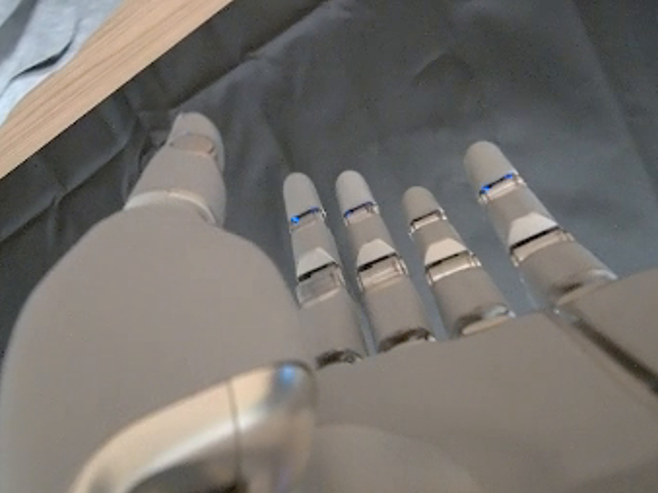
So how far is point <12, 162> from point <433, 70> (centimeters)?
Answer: 40.8
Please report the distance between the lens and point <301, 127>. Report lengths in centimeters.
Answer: 41.7
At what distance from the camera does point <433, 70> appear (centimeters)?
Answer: 41.8
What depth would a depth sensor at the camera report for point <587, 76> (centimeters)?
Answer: 42.8
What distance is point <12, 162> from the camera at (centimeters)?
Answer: 38.1
